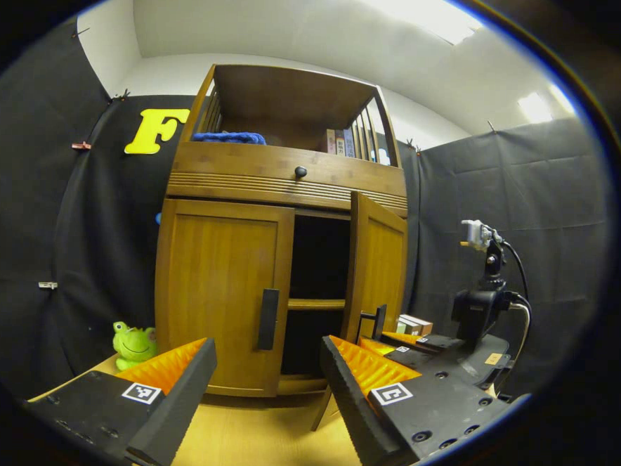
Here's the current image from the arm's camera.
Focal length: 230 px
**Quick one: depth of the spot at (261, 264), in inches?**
Approximately 18 in.

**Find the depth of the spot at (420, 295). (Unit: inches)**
I'd estimate 49 in.

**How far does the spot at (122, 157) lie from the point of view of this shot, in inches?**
Its depth is about 28 in.

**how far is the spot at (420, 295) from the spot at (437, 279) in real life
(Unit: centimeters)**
About 15 cm apart.

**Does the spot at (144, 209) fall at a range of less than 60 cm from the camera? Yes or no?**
No.

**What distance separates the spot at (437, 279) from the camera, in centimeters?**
The camera is 120 cm from the spot at (437, 279).

